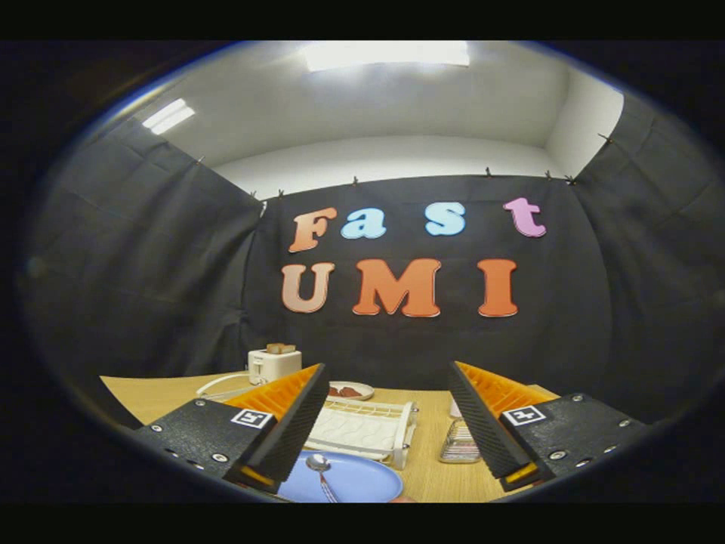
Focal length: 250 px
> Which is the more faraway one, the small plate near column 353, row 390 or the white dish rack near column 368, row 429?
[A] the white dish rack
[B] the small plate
B
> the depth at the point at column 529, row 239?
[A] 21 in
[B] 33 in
B
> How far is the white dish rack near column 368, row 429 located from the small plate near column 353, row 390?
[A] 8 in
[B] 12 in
B
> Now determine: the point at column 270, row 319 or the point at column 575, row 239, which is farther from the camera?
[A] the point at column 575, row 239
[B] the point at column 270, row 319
B
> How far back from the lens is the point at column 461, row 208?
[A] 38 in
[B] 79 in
A
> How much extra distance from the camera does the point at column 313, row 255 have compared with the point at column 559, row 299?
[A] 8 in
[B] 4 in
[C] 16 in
C
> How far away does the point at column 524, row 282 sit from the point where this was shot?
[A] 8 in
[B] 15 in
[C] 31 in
C
